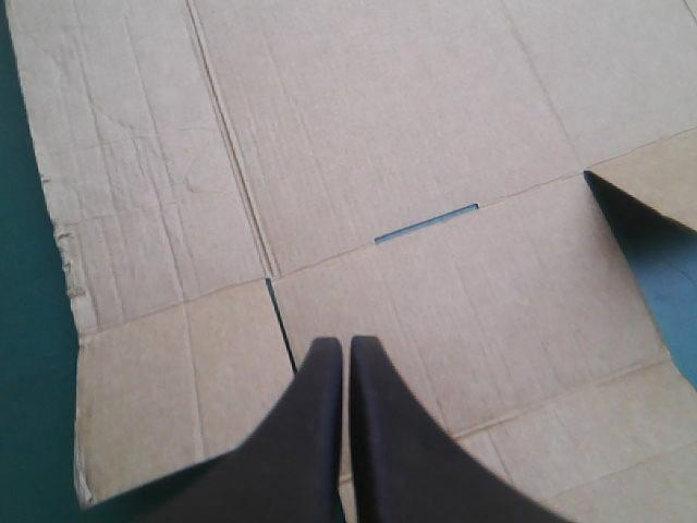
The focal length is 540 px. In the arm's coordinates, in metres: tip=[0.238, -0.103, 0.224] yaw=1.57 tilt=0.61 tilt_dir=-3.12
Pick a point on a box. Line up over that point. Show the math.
Box: pixel (381, 131)
Spot straight below the gripper: (354, 374)
Gap right in the picture ≈ 0.018 m
Gap up in the picture ≈ 0.122 m
Picture right, in the arm's axes = (cos(yaw), sin(yaw)) = (cos(1.57), sin(1.57)) = (0.001, 1.000)
Picture up, in the arm's axes = (-sin(yaw), cos(yaw)) = (-1.000, 0.001)
Move = gap right · picture right + gap up · picture up = 0.018 · (0.001, 1.000) + 0.122 · (-1.000, 0.001) = (-0.122, 0.018) m
Target = tip + move = (0.238, -0.103) + (-0.122, 0.018) = (0.116, -0.085) m
Length of the move = √((-0.122)² + 0.018²) = 0.123 m
Lined up before moving (within 0.02 m)? 0.123 ≥ 0.02, so no
